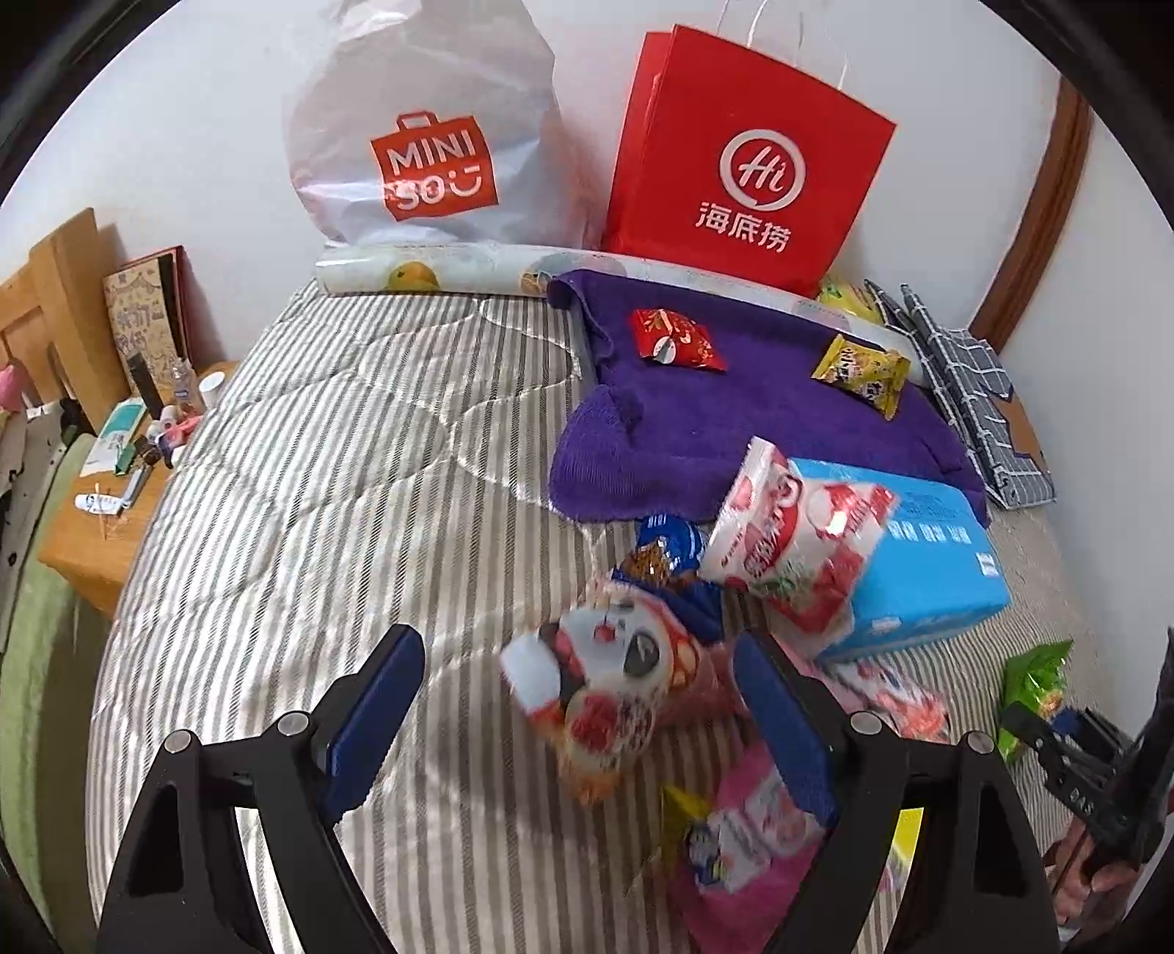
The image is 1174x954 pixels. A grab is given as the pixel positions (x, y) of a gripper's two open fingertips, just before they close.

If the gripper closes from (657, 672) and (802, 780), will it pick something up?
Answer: No

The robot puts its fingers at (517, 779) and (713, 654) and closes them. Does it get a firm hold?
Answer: Yes

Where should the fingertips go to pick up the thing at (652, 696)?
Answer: [[519, 609], [674, 747]]

